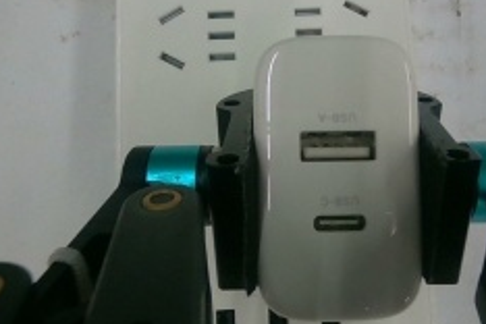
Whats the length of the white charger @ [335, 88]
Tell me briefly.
Around 0.059m long.

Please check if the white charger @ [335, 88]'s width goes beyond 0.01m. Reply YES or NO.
YES.

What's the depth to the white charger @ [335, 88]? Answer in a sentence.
That's 0.094m.

